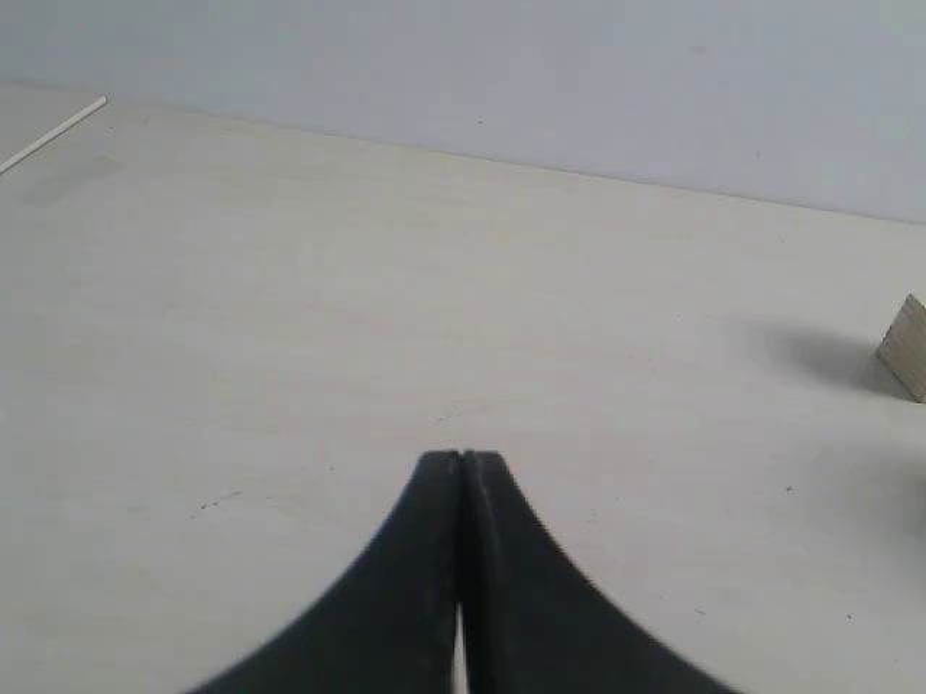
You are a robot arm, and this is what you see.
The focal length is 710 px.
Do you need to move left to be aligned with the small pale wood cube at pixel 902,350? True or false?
False
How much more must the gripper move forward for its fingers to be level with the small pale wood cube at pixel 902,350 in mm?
326
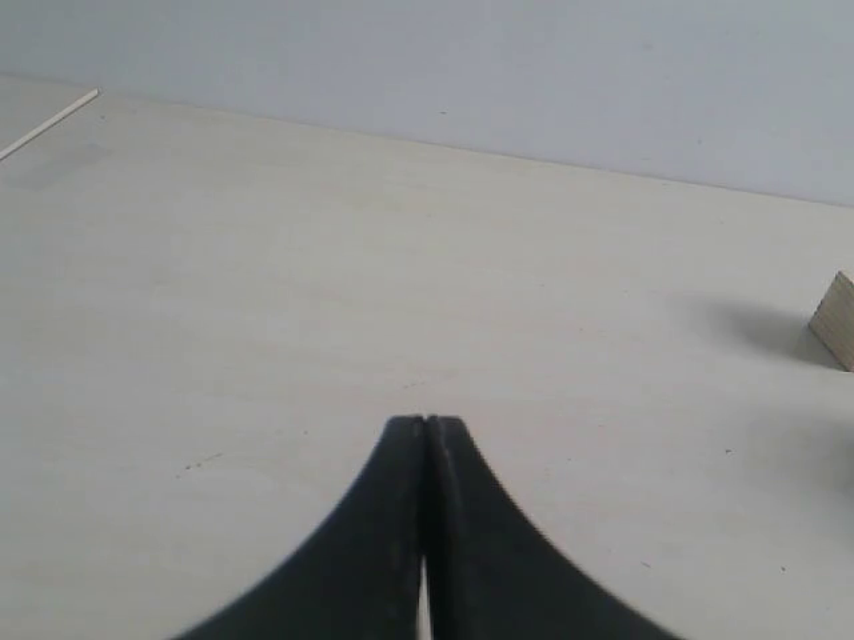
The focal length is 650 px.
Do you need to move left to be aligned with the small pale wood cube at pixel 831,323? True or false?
False
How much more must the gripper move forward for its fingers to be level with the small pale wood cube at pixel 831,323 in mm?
326
